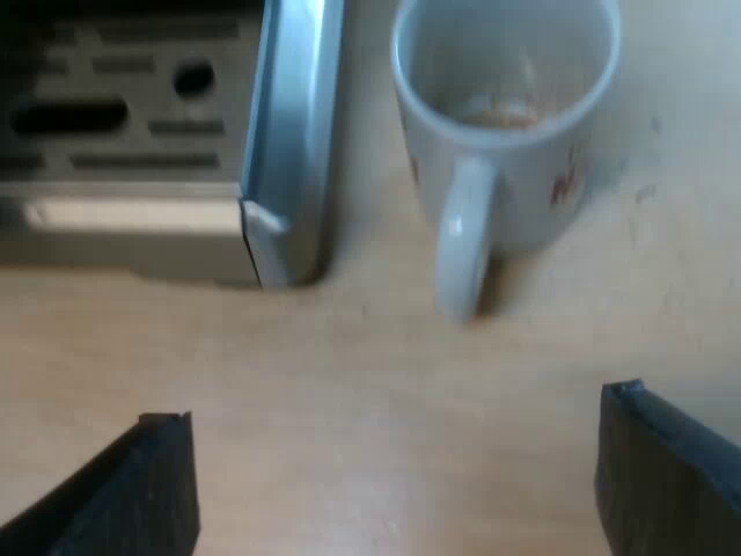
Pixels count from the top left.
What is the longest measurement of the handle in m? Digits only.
0.065
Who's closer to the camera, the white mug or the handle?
handle
